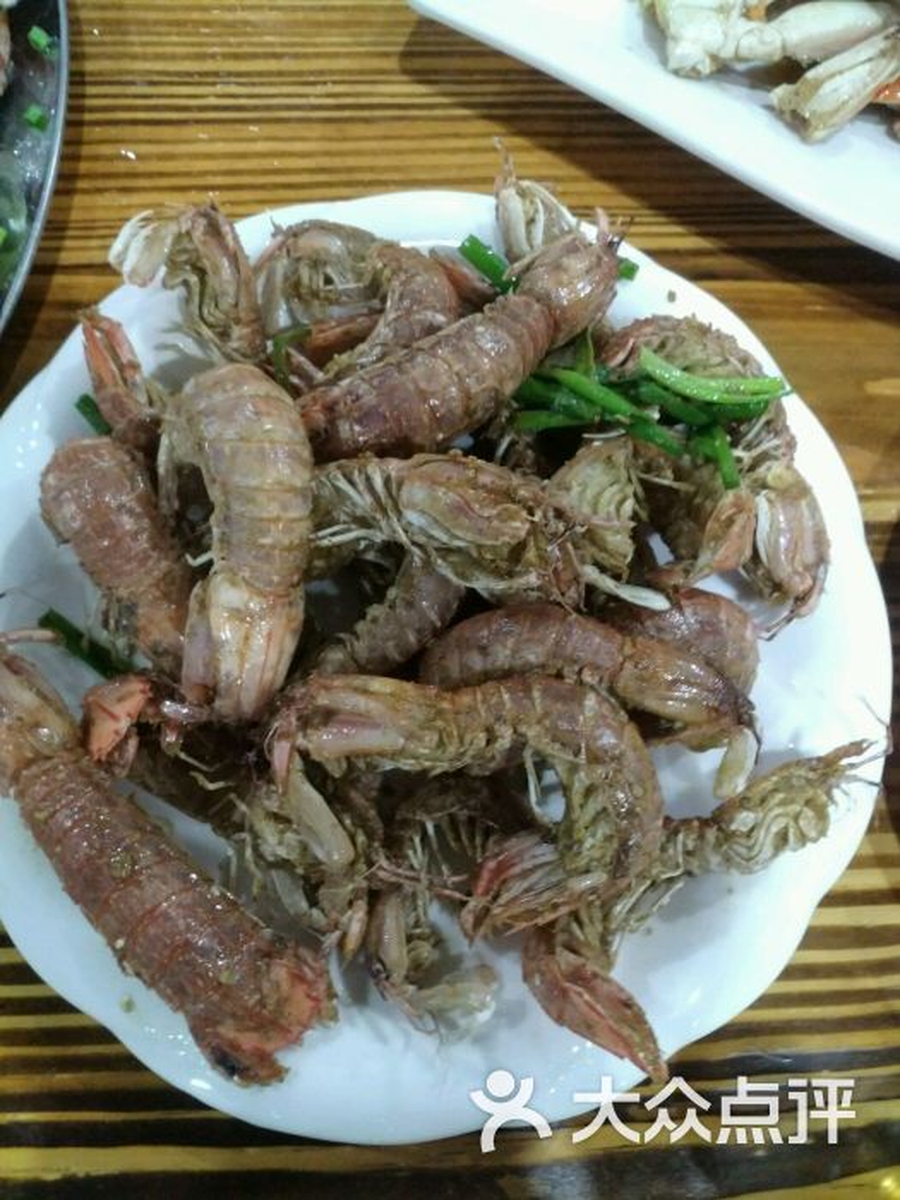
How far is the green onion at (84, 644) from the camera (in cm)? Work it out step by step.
Opposite edges: (43, 615), (123, 674)
True span ~ 3.1 cm
Apparent span = sqrt((123 - 43)**2 + (674 - 615)**2) = 99 px
Focal length ~ 940 px
Depth = focal length * true span / apparent span = 940 * 3.1 / 99 = 29.4 cm
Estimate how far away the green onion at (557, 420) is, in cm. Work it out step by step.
Opposite edges: (517, 427), (587, 419)
True span ~ 2.3 cm
Apparent span = sqrt((587 - 517)**2 + (427 - 419)**2) = 70 px
Depth = focal length * true span / apparent span = 940 * 2.3 / 70 = 30.9 cm
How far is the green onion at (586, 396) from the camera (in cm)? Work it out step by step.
Opposite edges: (535, 379), (649, 421)
True span ~ 3.9 cm
Apparent span = sqrt((649 - 535)**2 + (421 - 379)**2) = 121 px
Depth = focal length * true span / apparent span = 940 * 3.9 / 121 = 30.3 cm
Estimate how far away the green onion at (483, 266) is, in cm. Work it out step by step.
Opposite edges: (464, 239), (512, 286)
True span ~ 2.3 cm
Apparent span = sqrt((512 - 464)**2 + (286 - 239)**2) = 67 px
Depth = focal length * true span / apparent span = 940 * 2.3 / 67 = 32.3 cm
